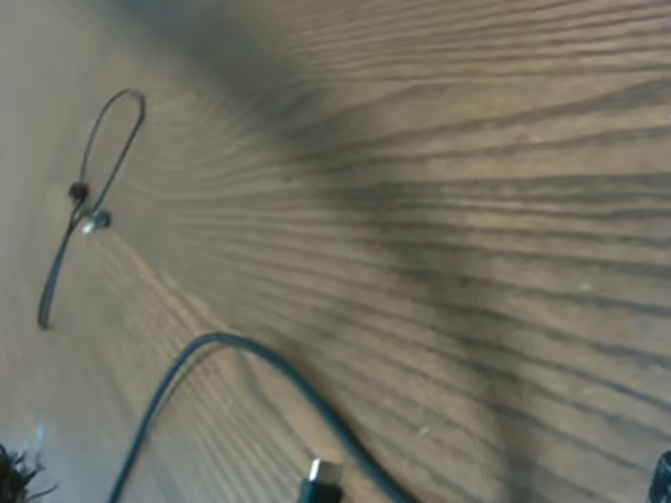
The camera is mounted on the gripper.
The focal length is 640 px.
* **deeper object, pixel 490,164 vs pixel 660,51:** pixel 490,164
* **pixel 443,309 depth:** 18.6 cm
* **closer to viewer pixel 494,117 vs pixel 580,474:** pixel 580,474
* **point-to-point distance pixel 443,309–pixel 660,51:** 8.9 cm
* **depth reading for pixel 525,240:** 17.1 cm
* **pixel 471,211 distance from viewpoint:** 19.2 cm
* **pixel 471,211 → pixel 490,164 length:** 1.6 cm
